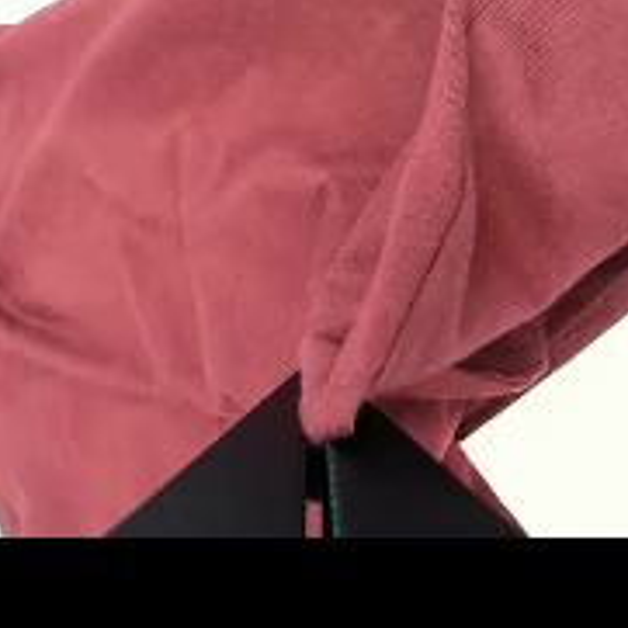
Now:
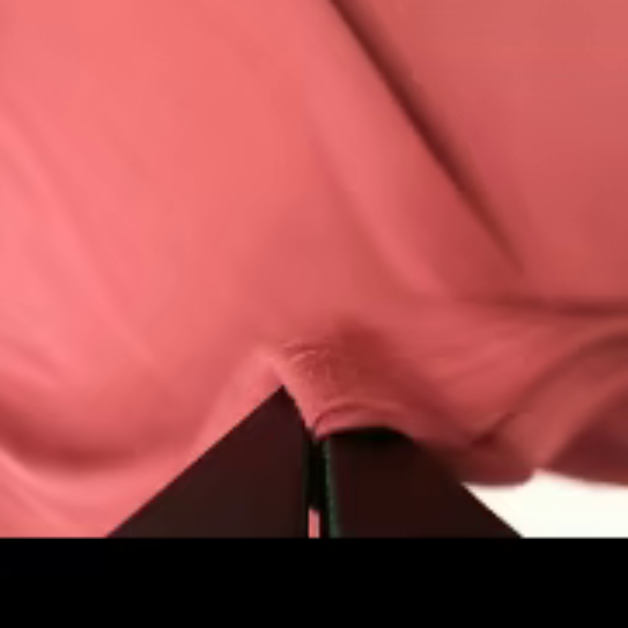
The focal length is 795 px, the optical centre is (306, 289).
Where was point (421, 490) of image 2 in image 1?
on the gripper
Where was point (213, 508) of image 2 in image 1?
on the gripper
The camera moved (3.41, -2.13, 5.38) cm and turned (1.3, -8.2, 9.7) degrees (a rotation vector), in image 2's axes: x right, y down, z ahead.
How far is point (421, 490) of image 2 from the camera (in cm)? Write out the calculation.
Same point in image 1: it moves with the camera, so can't triangulate
Estimated depth: about 13.4 cm
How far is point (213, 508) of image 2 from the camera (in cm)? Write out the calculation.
Same point in image 1: it moves with the camera, so can't triangulate
Estimated depth: about 12.9 cm
